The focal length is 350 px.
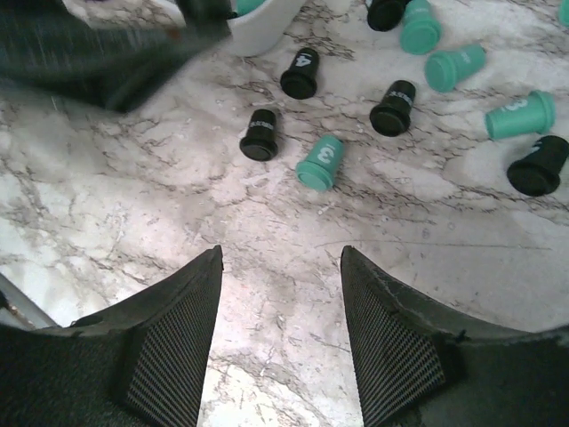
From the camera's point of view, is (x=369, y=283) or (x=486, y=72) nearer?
(x=369, y=283)

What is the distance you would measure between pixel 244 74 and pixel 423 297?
1.105 ft

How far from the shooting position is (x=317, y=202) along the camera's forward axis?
322mm

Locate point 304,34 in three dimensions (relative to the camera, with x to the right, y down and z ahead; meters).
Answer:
(0.019, -0.192, 0.368)

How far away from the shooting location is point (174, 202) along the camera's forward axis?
1.152ft

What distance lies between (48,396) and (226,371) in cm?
28.2

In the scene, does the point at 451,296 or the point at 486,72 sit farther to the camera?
the point at 486,72

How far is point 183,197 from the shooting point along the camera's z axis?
0.351 metres

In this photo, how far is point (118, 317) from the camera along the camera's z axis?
3.00 inches

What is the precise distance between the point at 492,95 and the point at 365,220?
16.2cm

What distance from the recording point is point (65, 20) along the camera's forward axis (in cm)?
13.9

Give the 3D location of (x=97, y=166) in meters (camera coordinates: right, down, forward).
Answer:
(-0.208, -0.054, 0.381)

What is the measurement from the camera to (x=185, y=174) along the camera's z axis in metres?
0.356

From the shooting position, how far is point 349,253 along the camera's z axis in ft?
0.448

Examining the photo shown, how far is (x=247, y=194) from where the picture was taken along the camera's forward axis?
338 mm

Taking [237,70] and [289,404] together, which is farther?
[237,70]

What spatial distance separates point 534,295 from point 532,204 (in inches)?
2.93

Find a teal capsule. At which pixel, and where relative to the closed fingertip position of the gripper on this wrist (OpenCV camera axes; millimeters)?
(321, 162), offset (35, -63, 149)
